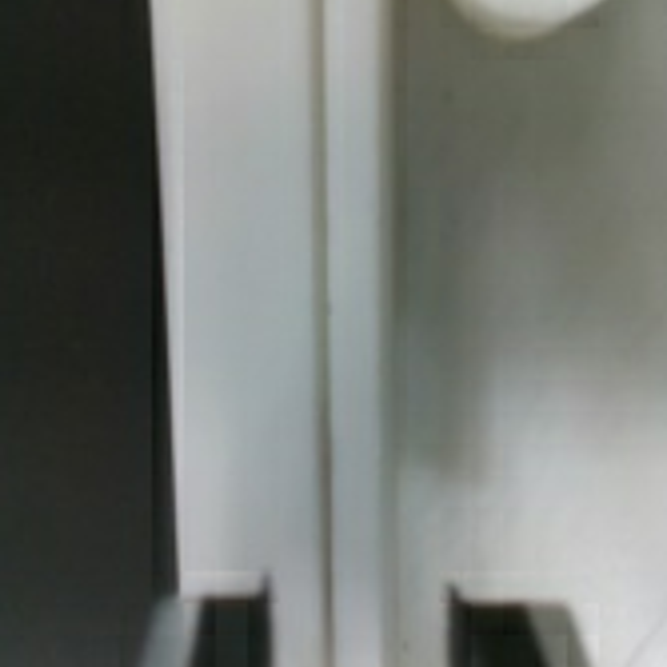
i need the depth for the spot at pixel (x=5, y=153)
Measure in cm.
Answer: about 11.8 cm
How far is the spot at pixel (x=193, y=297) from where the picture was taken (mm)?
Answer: about 84 mm
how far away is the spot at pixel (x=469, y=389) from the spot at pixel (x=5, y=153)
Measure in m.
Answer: about 0.089 m
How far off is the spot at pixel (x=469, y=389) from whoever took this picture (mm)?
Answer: about 105 mm
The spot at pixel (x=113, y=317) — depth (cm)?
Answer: about 11.7 cm
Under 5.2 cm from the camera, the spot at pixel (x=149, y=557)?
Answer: no
